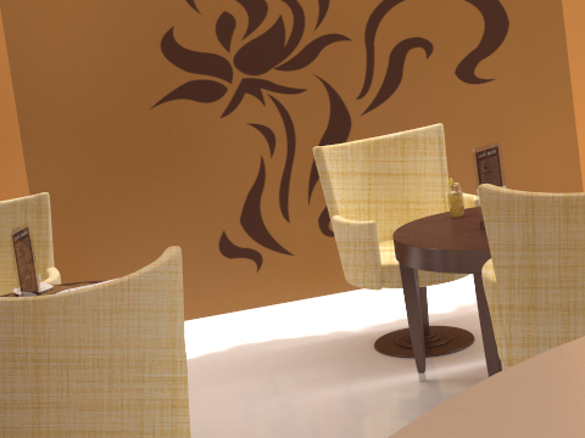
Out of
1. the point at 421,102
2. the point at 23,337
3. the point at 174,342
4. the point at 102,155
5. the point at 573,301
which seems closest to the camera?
the point at 23,337

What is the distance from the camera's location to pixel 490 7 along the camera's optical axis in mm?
6123

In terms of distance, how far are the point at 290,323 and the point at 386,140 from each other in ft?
3.84

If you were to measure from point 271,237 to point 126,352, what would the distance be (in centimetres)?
293

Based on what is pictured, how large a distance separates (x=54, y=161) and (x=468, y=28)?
2.41 meters

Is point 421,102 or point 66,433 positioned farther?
point 421,102

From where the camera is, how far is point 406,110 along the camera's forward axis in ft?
20.0

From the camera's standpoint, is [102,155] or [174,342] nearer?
[174,342]

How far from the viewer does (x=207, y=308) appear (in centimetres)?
596

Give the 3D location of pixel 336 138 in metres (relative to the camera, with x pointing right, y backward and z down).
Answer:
(0.24, -6.01, -0.45)

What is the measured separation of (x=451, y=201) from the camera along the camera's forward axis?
4869 millimetres

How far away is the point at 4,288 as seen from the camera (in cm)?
504

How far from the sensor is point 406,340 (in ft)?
17.8

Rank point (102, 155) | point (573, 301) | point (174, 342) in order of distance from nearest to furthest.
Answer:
point (174, 342)
point (573, 301)
point (102, 155)

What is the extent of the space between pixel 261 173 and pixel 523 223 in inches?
99.6

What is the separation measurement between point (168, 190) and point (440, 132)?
1.46m

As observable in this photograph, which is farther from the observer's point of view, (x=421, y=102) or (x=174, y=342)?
(x=421, y=102)

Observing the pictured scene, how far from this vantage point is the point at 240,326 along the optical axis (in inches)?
239

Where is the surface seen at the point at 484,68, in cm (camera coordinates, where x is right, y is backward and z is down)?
(107, -617, -85)

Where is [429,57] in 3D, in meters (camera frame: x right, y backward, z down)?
(0.76, -6.08, -0.90)

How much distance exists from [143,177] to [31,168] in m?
0.60

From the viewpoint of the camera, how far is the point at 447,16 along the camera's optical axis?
607cm

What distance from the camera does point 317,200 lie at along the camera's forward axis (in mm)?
6029
